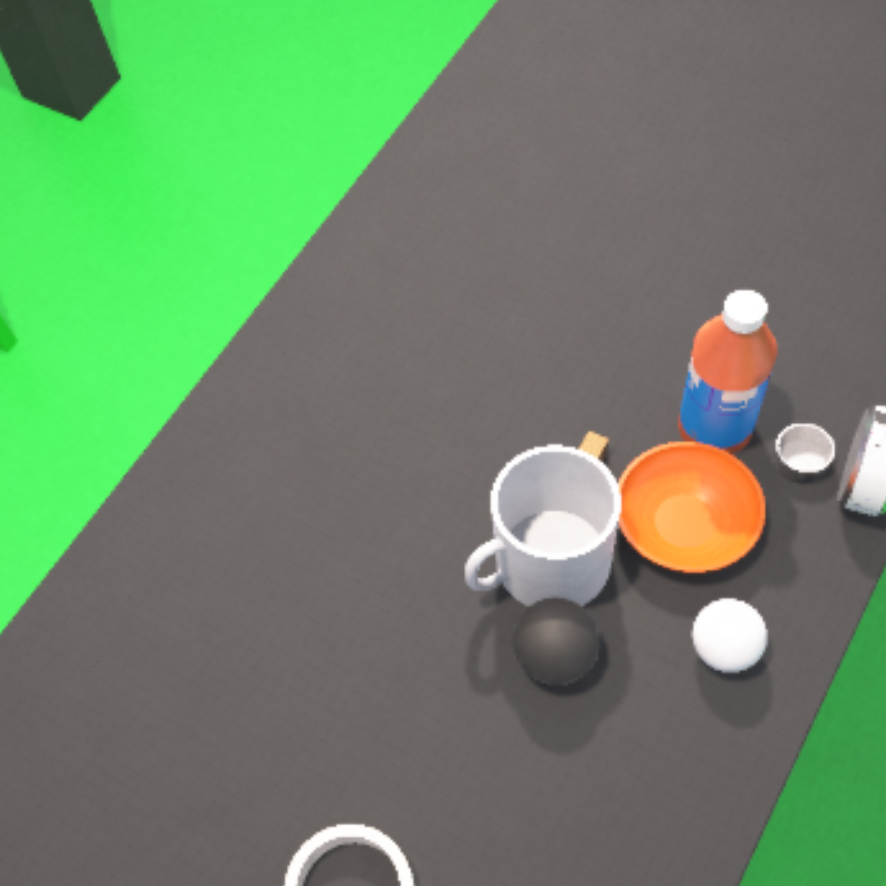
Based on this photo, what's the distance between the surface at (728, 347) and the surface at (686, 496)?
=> Roughly 5.8 inches.
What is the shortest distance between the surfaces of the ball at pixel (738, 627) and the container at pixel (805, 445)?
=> Roughly 5.3 inches.
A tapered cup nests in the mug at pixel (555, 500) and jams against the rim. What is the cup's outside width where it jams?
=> Roughly 3.4 inches.
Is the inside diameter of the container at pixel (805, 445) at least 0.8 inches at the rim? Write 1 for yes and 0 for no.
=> 1
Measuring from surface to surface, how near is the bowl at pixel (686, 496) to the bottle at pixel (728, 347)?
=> Roughly 0.3 inches.
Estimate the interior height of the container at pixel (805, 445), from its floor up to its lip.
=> Roughly 0.8 inches.
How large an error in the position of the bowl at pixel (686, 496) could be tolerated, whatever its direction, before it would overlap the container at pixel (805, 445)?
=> Roughly 1.3 inches.
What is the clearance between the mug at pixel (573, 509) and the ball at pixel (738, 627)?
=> Roughly 3.1 inches.
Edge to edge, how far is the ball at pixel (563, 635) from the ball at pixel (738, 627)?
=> Roughly 2.8 inches.
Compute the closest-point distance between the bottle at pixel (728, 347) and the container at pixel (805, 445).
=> Roughly 0.8 inches.
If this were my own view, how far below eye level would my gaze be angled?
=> Roughly 58°.
